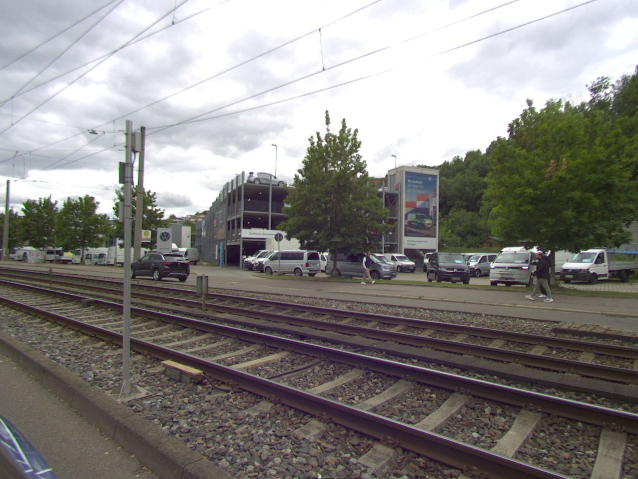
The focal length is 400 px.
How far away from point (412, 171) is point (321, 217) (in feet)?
83.8

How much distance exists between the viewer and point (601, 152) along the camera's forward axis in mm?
15089

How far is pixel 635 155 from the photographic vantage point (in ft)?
51.0

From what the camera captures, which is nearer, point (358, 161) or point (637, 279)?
point (358, 161)

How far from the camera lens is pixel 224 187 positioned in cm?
4783

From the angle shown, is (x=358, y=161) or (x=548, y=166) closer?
(x=548, y=166)

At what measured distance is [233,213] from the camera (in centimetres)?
4356

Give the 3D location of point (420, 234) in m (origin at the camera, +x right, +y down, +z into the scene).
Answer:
(11.55, -0.57, 44.95)

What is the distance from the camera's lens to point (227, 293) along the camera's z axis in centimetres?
1359

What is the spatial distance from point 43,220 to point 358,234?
49.7 metres

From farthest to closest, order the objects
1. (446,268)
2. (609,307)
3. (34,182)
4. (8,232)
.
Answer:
(8,232)
(34,182)
(446,268)
(609,307)

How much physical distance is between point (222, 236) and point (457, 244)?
100 feet

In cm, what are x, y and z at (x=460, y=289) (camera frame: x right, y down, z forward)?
(638, 220, 1784)

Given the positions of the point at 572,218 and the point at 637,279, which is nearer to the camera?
the point at 572,218

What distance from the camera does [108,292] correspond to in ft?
46.1

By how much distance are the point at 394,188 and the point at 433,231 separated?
672cm

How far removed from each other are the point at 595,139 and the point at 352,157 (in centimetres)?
1313

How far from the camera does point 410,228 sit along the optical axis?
4442 cm

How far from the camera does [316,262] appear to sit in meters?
30.2

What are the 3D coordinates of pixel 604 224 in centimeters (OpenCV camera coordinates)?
(1130, -59, 1553)

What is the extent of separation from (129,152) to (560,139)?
57.0ft

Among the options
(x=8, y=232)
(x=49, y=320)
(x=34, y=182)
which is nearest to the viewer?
(x=49, y=320)

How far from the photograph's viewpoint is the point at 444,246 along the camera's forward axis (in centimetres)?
5403
